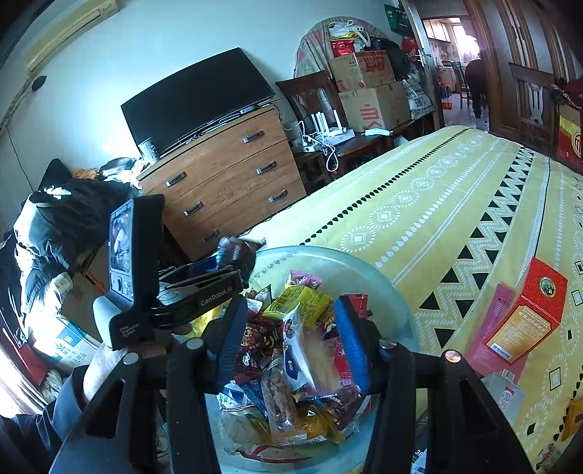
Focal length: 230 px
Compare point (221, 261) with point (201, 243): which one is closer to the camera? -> Point (221, 261)
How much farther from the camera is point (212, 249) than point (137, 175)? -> 33 cm
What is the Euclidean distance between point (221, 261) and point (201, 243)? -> 98 cm
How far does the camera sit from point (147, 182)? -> 89 cm
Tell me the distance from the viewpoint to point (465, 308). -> 29 cm
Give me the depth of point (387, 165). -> 69 cm
